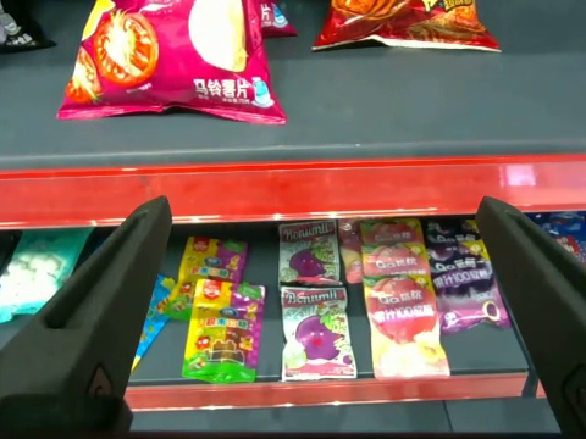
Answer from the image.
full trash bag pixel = can't see any full trash bag
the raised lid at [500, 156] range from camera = not in the image
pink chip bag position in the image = [169, 55]
